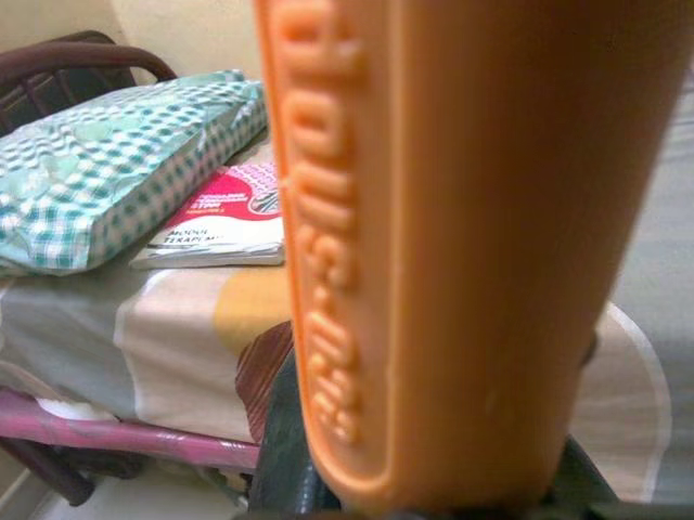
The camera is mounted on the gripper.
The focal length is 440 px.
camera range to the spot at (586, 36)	1.5 in.
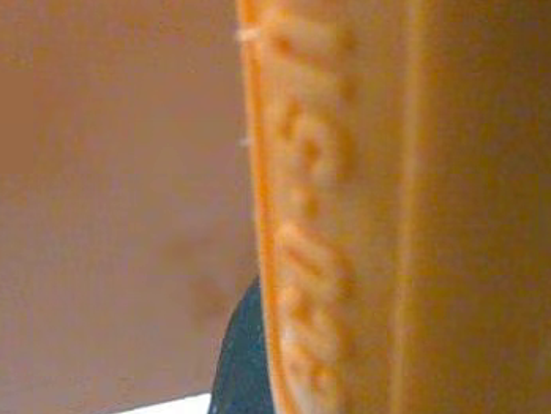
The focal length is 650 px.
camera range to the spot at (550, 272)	2.0 in.
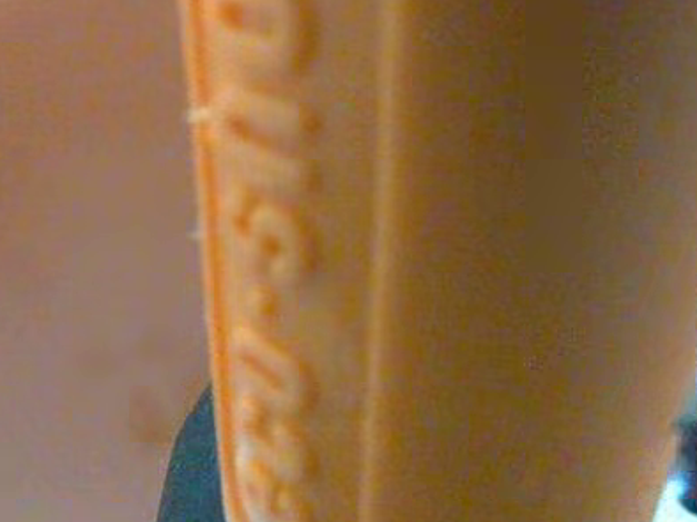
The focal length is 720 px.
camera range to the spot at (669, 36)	1.7 in.
